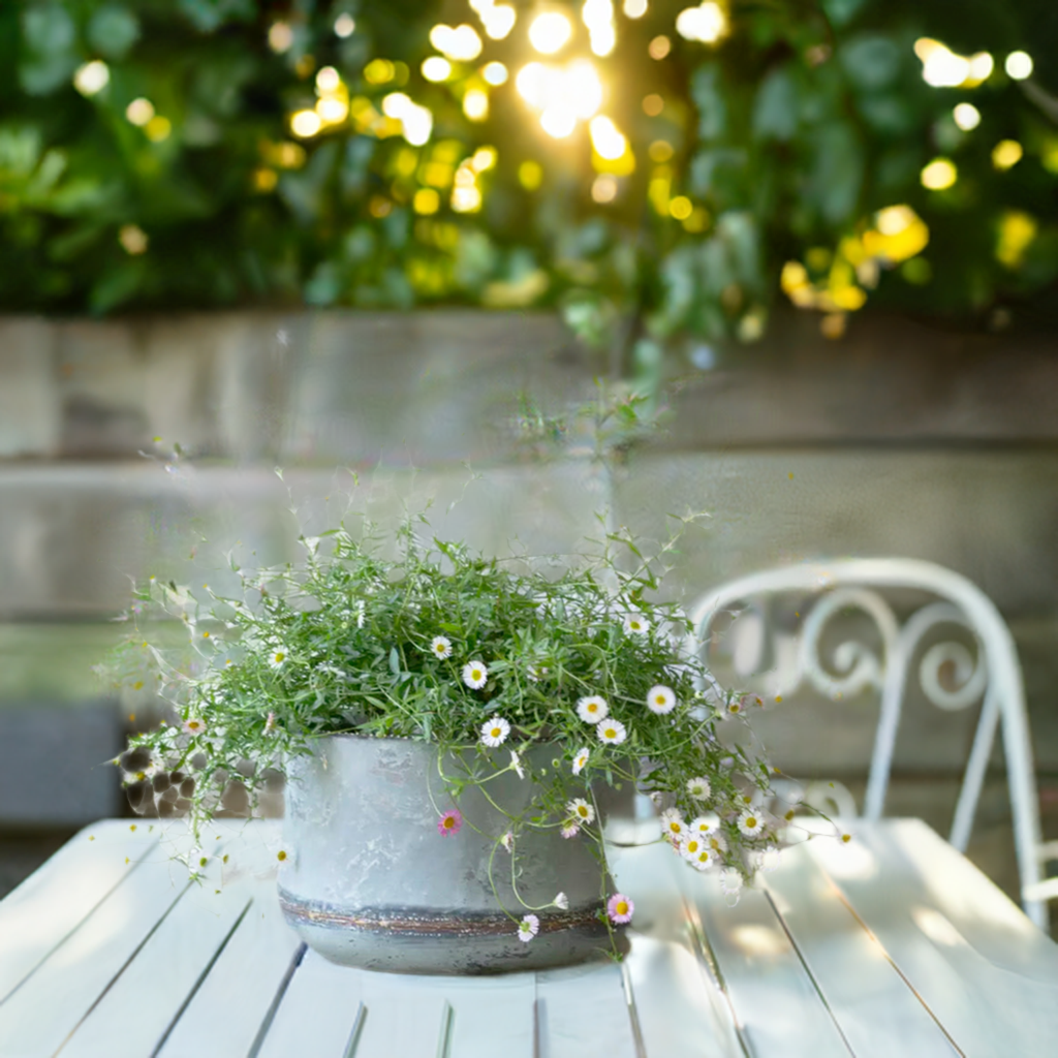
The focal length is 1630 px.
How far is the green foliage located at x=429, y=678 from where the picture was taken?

43.2 inches.

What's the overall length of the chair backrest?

17.6 inches.

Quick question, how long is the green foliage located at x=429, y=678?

17.0 inches.

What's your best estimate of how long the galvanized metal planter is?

9.3 inches.

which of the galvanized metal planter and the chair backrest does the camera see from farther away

The chair backrest.

